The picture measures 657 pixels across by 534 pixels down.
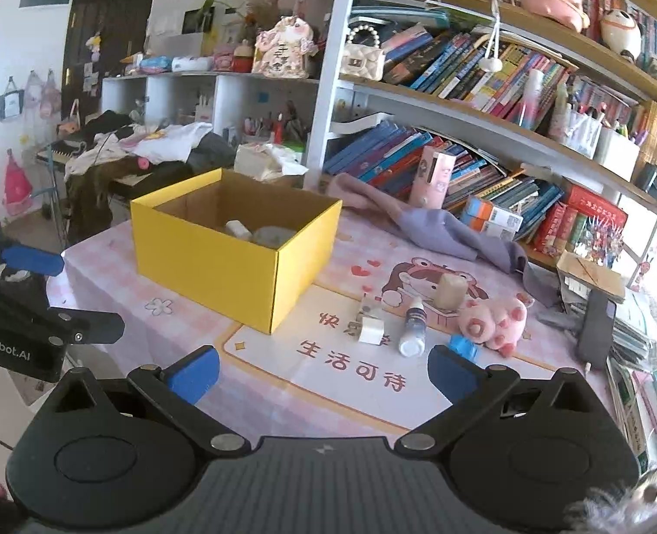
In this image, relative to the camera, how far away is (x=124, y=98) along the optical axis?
1205 millimetres

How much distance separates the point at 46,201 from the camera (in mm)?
1771

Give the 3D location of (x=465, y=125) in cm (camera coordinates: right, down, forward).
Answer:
(40.5, -41.5, 82.6)

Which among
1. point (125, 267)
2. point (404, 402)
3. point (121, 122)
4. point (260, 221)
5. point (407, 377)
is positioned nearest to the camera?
point (404, 402)

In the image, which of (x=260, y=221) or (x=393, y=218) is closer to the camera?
(x=260, y=221)

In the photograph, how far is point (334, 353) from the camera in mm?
387

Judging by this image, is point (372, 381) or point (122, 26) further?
point (122, 26)

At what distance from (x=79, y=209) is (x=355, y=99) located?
36.89 inches

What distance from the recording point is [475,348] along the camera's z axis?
0.406 m

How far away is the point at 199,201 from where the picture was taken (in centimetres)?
52.5

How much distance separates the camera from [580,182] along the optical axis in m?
0.751

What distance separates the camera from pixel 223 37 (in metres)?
1.003

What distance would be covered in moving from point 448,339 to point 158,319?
0.403 metres

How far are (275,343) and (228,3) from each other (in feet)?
4.409

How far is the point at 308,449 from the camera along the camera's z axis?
5.4cm

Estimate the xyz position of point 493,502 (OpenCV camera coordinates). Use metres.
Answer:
(0.027, 0.038, 0.037)

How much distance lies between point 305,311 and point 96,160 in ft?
2.685
